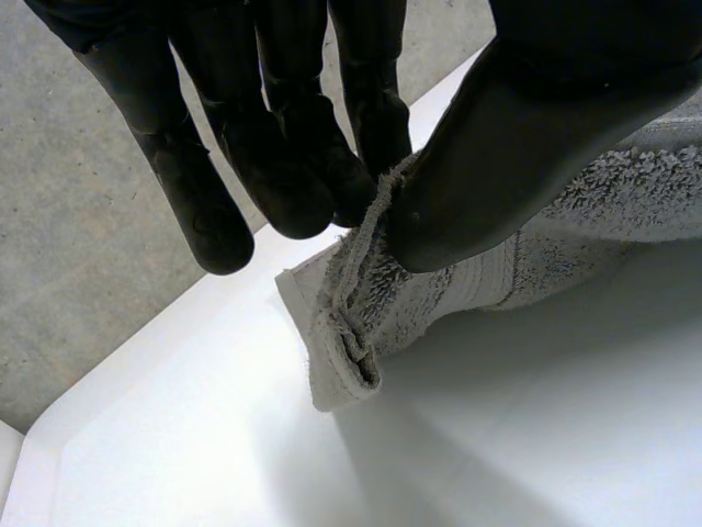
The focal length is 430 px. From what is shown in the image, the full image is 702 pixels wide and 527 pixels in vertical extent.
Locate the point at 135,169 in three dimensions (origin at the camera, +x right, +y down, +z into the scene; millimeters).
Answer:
(-300, -135, 593)

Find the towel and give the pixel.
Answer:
[615, 209]

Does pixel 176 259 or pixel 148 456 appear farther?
pixel 176 259

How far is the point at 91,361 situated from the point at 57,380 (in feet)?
0.153

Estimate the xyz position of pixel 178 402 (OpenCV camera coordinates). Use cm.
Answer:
(-16.3, 12.7, 40.1)

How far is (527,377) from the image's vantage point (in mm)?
219

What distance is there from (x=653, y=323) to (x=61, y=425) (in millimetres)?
605

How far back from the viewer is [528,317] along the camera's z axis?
0.249 m

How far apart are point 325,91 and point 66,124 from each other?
0.379 m

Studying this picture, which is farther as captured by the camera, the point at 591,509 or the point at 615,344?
the point at 615,344

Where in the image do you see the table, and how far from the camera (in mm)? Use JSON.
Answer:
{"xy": [527, 418], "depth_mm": 201}

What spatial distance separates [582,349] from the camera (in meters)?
0.213

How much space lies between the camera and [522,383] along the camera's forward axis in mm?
217

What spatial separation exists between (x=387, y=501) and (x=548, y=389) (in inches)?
3.74

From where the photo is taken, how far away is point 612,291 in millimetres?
231

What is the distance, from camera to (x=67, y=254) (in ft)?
1.872

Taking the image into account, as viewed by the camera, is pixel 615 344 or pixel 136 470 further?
pixel 136 470

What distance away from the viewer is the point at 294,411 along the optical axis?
30.1 centimetres

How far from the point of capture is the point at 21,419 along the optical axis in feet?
1.884
